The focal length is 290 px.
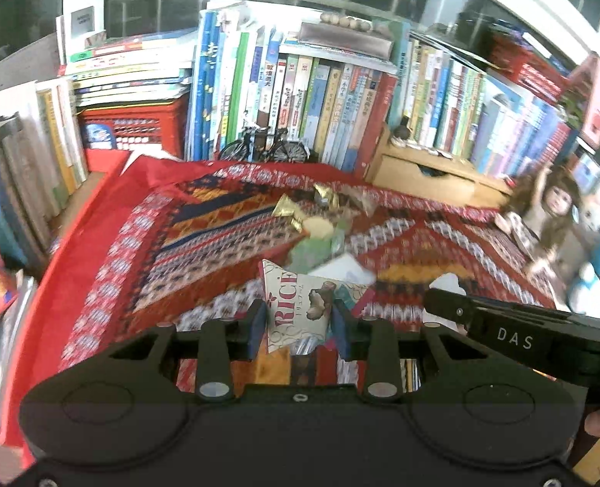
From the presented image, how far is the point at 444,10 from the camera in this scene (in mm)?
483

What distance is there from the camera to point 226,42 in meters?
0.357

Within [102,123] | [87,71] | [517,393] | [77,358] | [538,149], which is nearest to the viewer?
[517,393]

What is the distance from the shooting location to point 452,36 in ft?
1.753

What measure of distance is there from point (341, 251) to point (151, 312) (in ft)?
0.904

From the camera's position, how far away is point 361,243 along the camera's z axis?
456 millimetres

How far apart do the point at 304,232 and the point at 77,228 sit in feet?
1.126

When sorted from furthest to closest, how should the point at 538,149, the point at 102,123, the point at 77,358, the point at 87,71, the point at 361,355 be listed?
1. the point at 538,149
2. the point at 102,123
3. the point at 87,71
4. the point at 77,358
5. the point at 361,355

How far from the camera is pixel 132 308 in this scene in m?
0.314

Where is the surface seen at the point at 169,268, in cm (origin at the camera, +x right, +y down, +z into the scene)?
(-17.5, 3.4, 36.1)

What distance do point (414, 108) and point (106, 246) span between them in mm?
592

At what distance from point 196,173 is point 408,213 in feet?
1.304

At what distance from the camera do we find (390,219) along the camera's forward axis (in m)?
0.510

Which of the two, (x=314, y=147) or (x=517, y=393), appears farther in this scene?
(x=314, y=147)

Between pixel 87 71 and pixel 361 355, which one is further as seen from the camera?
pixel 87 71

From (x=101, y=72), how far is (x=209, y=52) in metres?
0.205

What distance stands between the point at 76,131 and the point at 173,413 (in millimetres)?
556

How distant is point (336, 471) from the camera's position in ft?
0.123

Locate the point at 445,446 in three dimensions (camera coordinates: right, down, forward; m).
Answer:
(0.027, 0.038, 0.039)

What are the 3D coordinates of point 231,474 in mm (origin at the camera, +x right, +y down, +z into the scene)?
(-12, 39, 36)

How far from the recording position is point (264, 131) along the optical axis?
19.79 inches

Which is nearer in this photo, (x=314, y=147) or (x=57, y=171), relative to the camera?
(x=57, y=171)

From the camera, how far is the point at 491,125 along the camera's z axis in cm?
47.2
